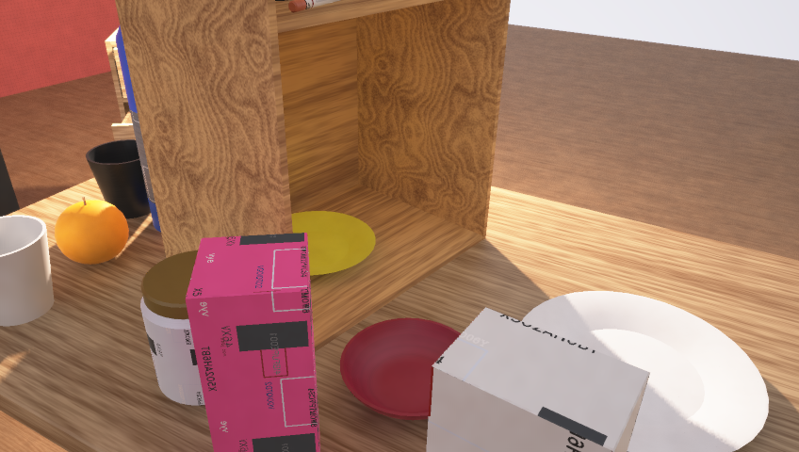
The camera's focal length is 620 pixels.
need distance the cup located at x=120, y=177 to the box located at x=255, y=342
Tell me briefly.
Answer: I get 49.0 cm.
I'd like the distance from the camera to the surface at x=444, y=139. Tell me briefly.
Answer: The camera is 74.9 cm from the surface at x=444, y=139.
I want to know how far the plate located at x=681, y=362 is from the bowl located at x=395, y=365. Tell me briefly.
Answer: 26.8 cm or so.
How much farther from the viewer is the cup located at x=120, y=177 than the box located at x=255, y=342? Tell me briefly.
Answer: I'd say 39.5 cm.
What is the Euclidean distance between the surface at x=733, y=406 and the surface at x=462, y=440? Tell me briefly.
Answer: About 30.7 cm apart.
